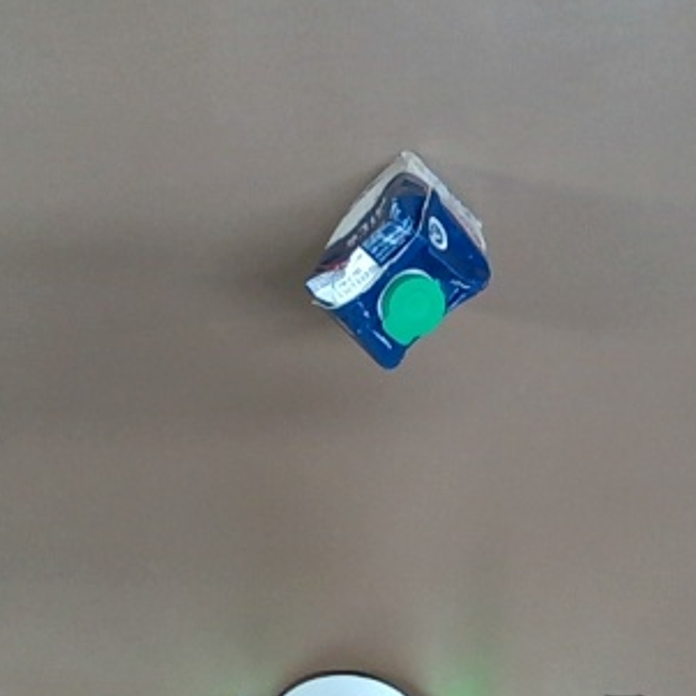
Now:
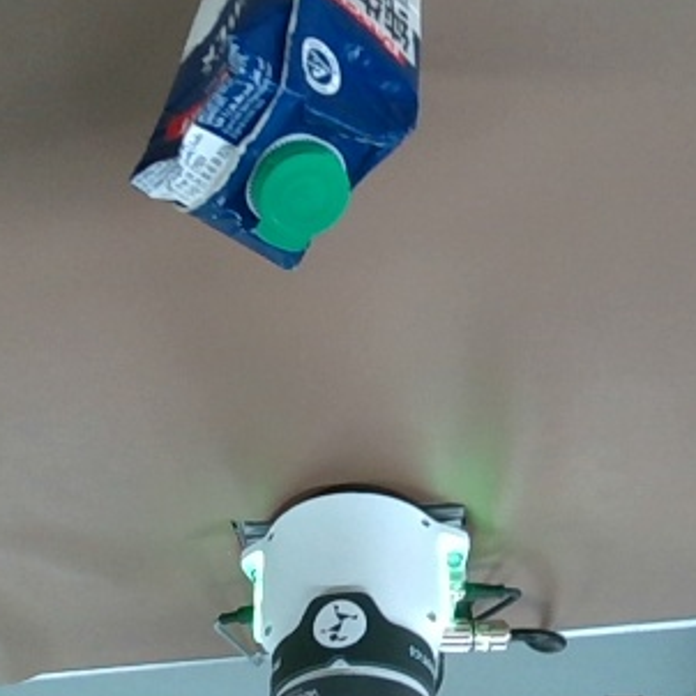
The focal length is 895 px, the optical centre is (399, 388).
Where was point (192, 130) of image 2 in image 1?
[357, 251]
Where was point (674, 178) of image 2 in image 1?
[649, 415]
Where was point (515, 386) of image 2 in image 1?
[511, 586]
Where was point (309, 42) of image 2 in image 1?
[433, 219]
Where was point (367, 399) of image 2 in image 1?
[385, 582]
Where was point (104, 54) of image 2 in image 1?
[249, 263]
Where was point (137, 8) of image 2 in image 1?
[281, 235]
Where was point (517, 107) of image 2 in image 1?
[537, 343]
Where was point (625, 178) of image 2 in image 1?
[613, 410]
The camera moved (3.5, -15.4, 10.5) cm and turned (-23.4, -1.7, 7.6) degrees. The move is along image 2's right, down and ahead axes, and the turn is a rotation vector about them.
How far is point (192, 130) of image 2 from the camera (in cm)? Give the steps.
In image 1: (357, 251)
Lens distortion: small
With the camera's turn undone = (357, 251) rotated by (23.4, 1.7, -7.6) degrees = (331, -165)
Disparity in y = -165 - 130 = -295 px
Pixels from centre = -165 - 388 = -553 px
Depth = (focal length · move down - pixels from centre · move ahead) / disparity = (895 · (-15.4) - (-553) · 10.5) / (-295) = (-13783 - (-5806.5)) / (-295) = -7976.5 / (-295) = 27.0 cm
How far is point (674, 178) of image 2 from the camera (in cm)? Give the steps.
In image 1: (649, 415)
Lens distortion: small
With the camera's turn undone = (649, 415) rotated by (23.4, 1.7, -7.6) degrees = (676, -8)
Disparity in y = -8 - 178 = -186 px
Pixels from centre = -8 - 388 = -396 px
Depth = (focal length · move down - pixels from centre · move ahead) / disparity = (895 · (-15.4) - (-396) · 10.5) / (-186) = (-13783 - (-4158)) / (-186) = -9625 / (-186) = 51.7 cm
